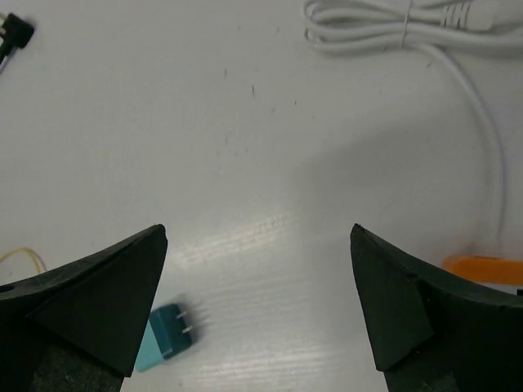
- how far is the plug at (166, 338) away from the gripper tips
[millimetres] No need to be exact. Answer in JSON.
- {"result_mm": 166}
